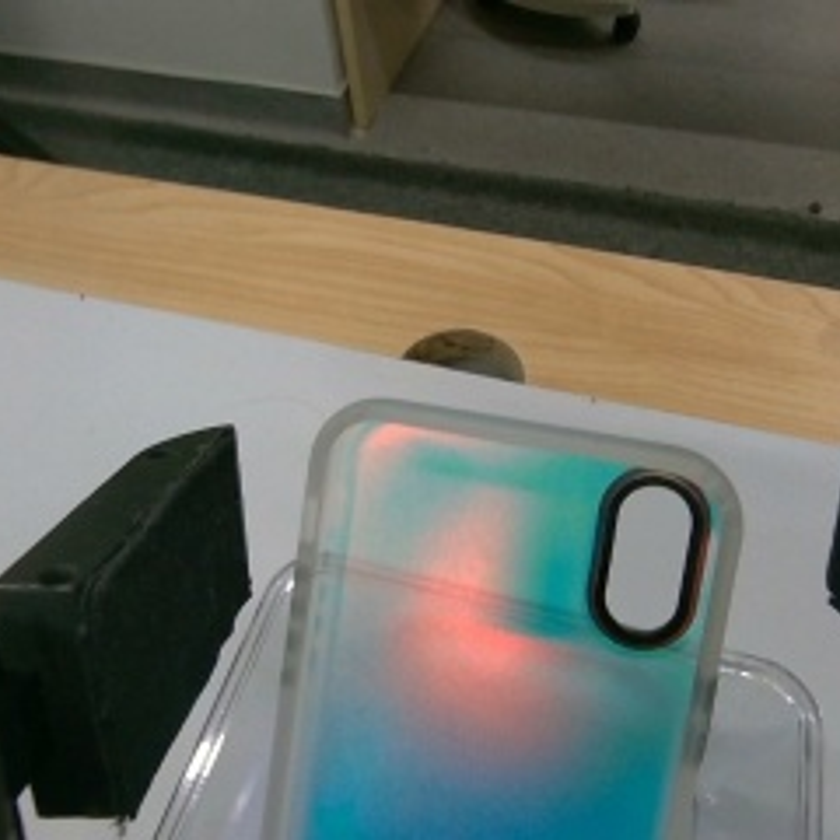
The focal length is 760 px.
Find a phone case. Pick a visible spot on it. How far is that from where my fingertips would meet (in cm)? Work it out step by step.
Where the fingertips would meet: pixel (531, 463), depth ≈ 11.2 cm
Phone case: pixel (495, 715), depth ≈ 12.9 cm
Ahead = object depth - fingertip depth = 12.9 - 11.2 = 1.7 cm
Right of the fingertips ≈ -0.5 cm
Down from the fingertips ≈ 4.4 cm
Straight-line distance = sqrt(ahead^2 + right^2 + down^2) = sqrt(1.7^2 + (-0.5)^2 + 4.4^2) = 4.7 cm
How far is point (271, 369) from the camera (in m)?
0.269
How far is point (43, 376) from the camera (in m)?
0.269
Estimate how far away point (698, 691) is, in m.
0.124
